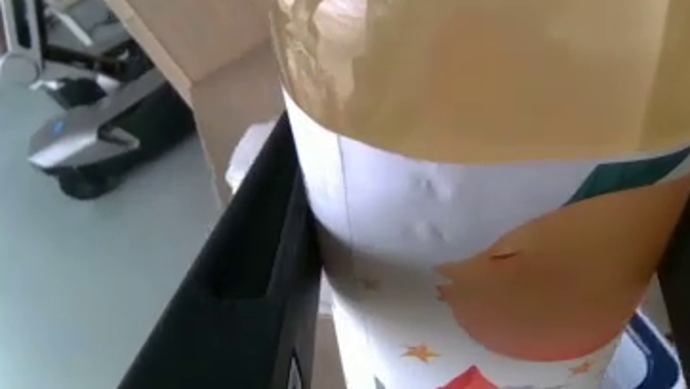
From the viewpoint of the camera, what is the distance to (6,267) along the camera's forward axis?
209.4cm

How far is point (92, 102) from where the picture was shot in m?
2.113

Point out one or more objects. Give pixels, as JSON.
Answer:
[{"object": "bottle", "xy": [517, 84]}]

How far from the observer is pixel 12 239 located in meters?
2.181

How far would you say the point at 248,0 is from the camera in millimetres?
764

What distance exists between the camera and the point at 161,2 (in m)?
0.736

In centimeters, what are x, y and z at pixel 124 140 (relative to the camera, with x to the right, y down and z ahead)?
(-67.3, -17.4, 201.7)

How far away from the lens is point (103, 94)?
6.864 feet

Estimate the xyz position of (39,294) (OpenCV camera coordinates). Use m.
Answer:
(-0.877, 0.283, 1.958)

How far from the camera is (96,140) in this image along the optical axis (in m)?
1.971

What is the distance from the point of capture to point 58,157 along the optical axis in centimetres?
197.0
